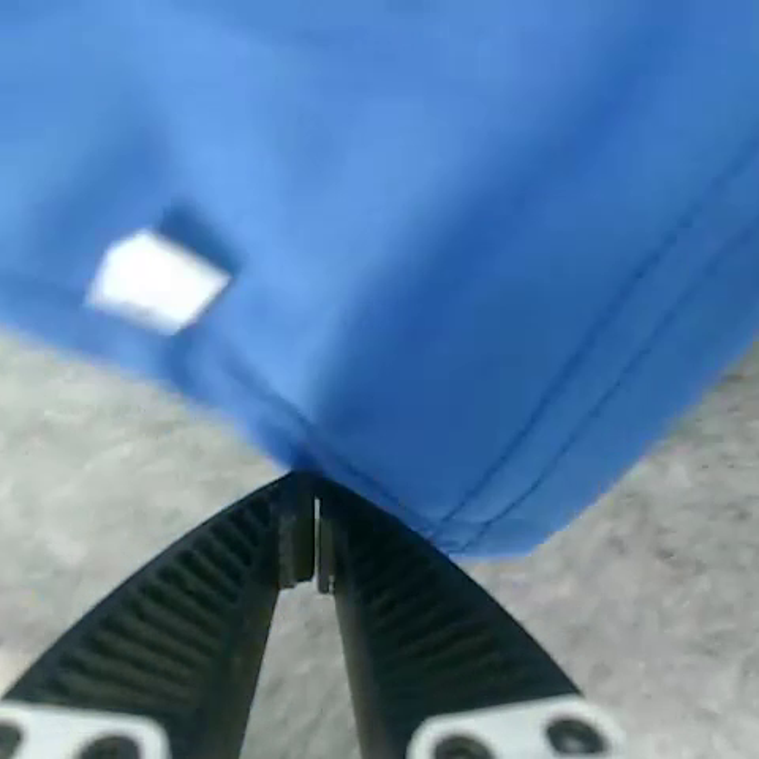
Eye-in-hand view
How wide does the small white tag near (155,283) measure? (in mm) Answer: about 17 millimetres
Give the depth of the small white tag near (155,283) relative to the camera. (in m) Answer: about 0.118 metres
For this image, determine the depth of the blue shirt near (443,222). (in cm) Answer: about 10.4 centimetres
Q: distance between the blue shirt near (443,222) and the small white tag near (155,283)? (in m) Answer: about 0.048 metres
